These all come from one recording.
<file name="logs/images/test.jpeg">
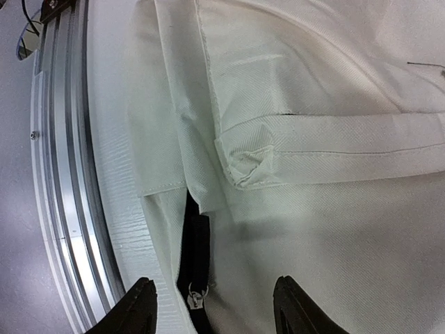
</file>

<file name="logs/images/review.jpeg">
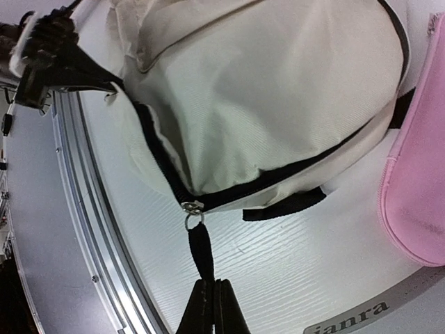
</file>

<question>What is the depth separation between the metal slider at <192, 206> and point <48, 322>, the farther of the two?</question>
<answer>24.3 cm</answer>
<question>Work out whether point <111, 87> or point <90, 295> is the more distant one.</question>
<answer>Point <90, 295></answer>
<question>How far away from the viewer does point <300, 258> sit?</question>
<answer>19.5 cm</answer>
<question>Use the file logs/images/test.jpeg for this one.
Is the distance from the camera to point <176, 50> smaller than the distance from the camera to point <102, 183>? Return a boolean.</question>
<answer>True</answer>
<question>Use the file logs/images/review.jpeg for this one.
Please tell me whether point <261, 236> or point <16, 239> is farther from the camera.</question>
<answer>Point <16, 239></answer>
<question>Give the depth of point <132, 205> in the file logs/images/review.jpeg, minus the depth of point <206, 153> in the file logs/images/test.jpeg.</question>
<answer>14.0 cm</answer>
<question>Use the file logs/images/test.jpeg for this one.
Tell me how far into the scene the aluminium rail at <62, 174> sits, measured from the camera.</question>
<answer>21.3 cm</answer>
